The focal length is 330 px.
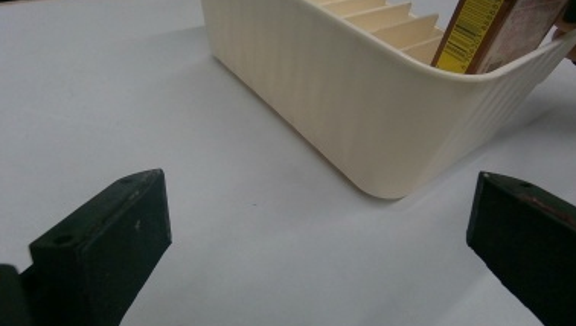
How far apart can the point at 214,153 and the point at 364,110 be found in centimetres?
11.7

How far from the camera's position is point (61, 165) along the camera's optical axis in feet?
0.724

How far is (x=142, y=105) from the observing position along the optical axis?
28.0 centimetres

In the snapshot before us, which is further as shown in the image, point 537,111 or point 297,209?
point 537,111

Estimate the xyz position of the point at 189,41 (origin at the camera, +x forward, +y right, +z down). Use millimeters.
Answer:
(360, -107, -132)

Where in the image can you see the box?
(488, 19)

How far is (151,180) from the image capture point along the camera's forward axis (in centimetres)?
8.4

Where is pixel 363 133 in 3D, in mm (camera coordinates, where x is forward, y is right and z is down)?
(220, 50, -20)

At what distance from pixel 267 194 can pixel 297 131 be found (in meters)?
0.074

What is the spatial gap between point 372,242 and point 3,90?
0.305 meters

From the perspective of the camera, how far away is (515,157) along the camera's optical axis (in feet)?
0.958

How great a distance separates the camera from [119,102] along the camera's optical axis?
0.909 feet

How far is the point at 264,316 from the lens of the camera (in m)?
0.175

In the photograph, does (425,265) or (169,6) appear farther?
(169,6)

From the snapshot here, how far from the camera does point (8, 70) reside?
0.278 m

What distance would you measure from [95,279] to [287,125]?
0.235 meters

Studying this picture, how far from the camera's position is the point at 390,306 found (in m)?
0.190

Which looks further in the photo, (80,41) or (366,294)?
(80,41)
